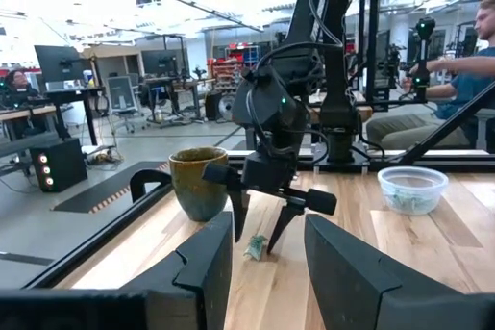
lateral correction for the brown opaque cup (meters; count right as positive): -0.085
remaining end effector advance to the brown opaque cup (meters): 0.380
